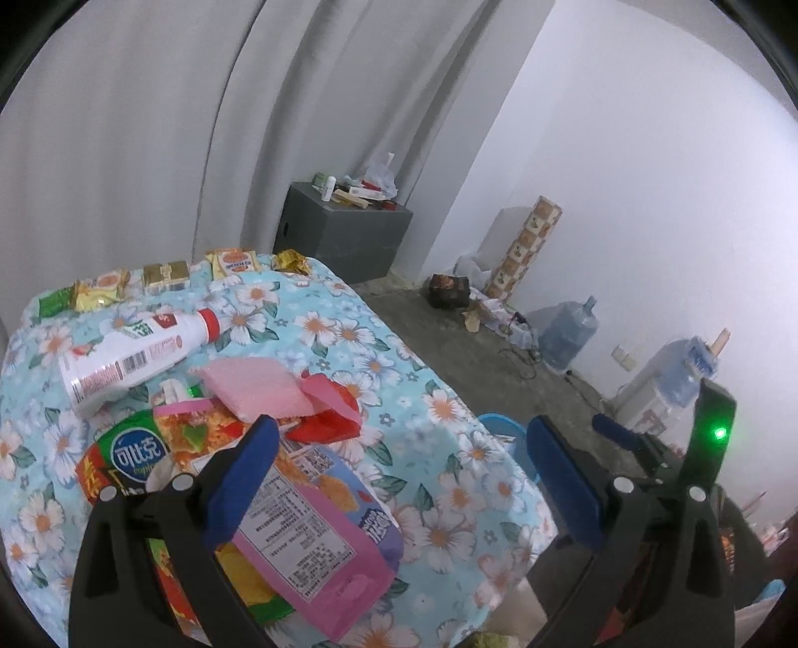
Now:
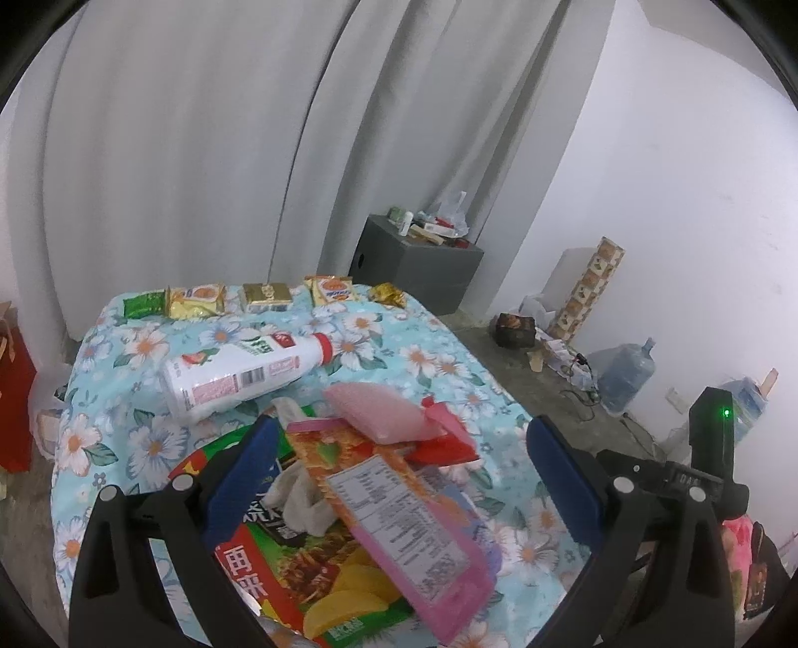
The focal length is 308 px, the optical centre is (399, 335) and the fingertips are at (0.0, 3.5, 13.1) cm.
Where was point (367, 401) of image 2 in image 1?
[234, 377]
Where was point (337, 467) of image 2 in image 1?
[204, 450]
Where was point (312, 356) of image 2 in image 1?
[196, 333]
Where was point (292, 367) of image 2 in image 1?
[174, 348]
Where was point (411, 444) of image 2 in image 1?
[294, 421]
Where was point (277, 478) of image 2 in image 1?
[156, 464]
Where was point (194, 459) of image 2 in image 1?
[92, 451]
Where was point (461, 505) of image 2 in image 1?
[350, 486]
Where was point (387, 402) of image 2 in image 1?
[257, 376]
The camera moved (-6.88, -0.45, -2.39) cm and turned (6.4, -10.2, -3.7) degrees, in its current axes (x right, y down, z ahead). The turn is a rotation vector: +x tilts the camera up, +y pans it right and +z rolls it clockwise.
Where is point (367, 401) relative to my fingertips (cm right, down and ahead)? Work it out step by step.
Match in image 1: (234, 377)
Lens distortion: too large to triangulate
Estimated depth: about 27.4 cm
Right of the camera = (x - centre x) * depth / focal length = (367 - 399) * 27.4 / 308 = -2.8 cm
Down from the camera = (y - centre y) * depth / focal length = (401 - 335) * 27.4 / 308 = 5.9 cm
From the fingertips = (right, down, depth) - fingertips = (-2.8, 5.9, 27.4) - (0.0, 3.5, 13.1) = (-2.8, 2.4, 14.3) cm
Is that point where the fingertips would close? no
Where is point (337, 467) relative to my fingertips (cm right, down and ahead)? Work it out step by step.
Match in image 1: (204, 450)
Lens distortion: too large to triangulate
Estimated depth: about 21.7 cm
Right of the camera: about -4.7 cm
Down from the camera: about 10.1 cm
From the fingertips = (right, down, depth) - fingertips = (-4.7, 10.1, 21.7) - (0.0, 3.5, 13.1) = (-4.7, 6.6, 8.6) cm
Is that point where the fingertips would close? no
